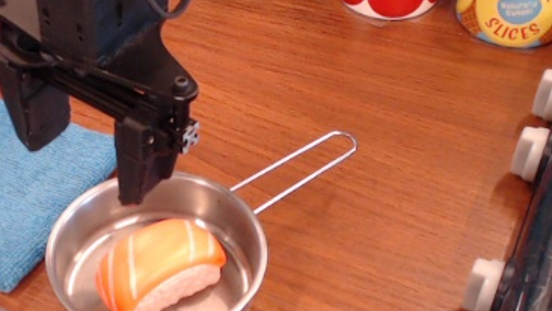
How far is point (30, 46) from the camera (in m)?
0.37
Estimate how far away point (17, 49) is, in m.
0.37
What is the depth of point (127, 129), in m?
0.34
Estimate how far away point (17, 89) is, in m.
0.37
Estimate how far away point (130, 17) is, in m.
0.34
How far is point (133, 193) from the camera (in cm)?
36.4
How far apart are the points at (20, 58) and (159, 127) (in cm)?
6.8
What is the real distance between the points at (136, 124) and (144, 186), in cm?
3.3
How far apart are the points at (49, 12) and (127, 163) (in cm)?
6.4
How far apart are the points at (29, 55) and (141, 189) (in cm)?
7.1
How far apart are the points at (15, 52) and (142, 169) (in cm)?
7.1
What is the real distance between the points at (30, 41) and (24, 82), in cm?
1.7
